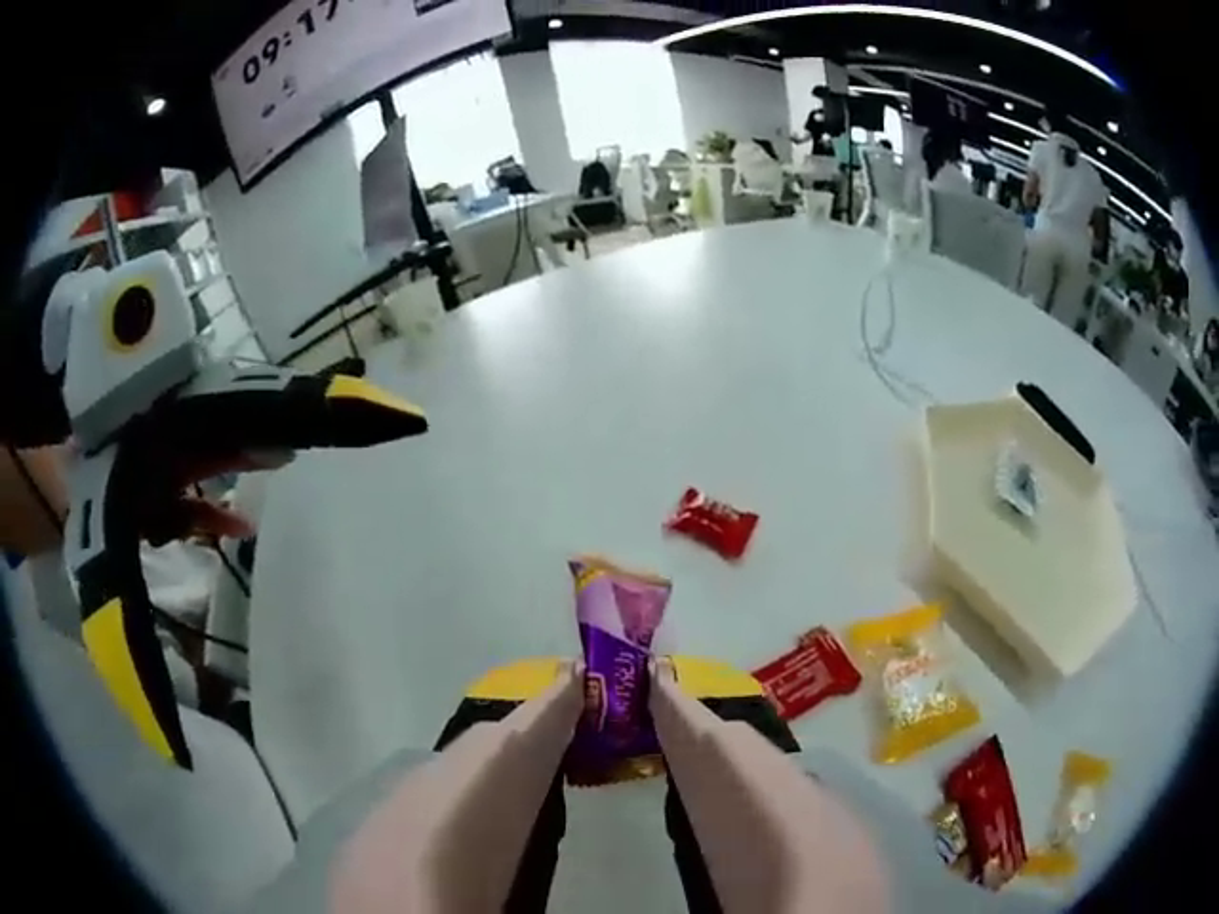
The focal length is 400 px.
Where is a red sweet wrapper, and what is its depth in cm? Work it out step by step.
Position in the image: (711, 522)
Edge pixels: (677, 506), (749, 541)
Apparent span = sqrt((749 - 677)^2 + (541 - 506)^2) = 80 px
Real span: about 4.4 cm
Distance = focal length * real span / apparent span = 400 * 4.4 / 80 = 22.0 cm
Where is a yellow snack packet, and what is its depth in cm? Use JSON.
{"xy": [909, 686], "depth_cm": 11.7}
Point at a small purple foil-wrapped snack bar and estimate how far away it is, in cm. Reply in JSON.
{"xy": [618, 657], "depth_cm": 11.2}
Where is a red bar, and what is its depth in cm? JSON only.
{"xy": [806, 673], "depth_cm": 14.0}
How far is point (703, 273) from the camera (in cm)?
49.4
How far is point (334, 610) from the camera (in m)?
0.204
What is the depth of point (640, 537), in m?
0.217
